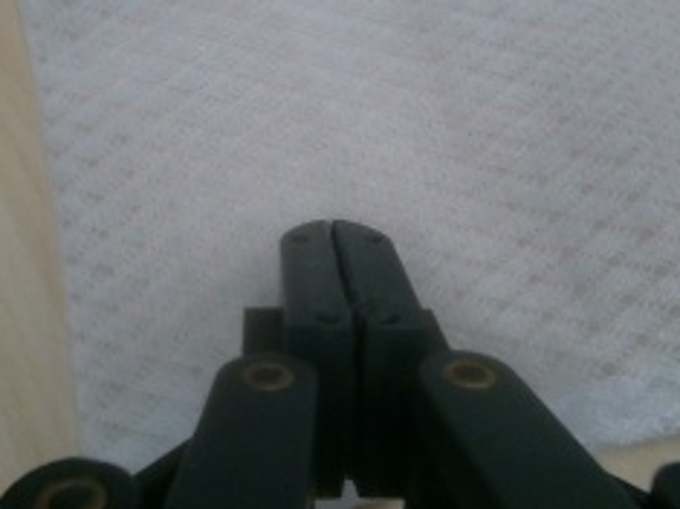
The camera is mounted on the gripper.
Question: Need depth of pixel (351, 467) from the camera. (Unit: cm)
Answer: 7.9 centimetres

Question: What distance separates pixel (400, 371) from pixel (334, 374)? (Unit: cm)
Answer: 0.8 centimetres

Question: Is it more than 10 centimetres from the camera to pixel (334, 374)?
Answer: no

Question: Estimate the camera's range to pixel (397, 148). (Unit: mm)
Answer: 128 millimetres

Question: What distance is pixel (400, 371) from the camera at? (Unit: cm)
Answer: 7.8 centimetres

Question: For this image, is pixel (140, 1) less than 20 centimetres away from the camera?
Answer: yes

